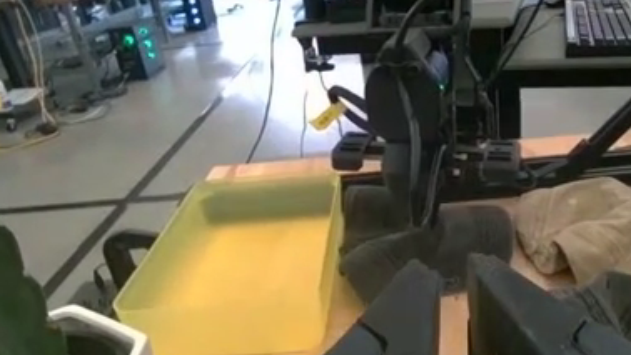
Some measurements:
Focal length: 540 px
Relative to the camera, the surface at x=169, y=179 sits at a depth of 300 centimetres.
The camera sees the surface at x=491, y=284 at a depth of 9 centimetres.
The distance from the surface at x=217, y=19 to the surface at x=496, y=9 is 460 centimetres.
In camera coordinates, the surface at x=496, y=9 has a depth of 109 centimetres.
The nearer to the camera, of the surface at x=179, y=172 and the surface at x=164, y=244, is the surface at x=164, y=244.
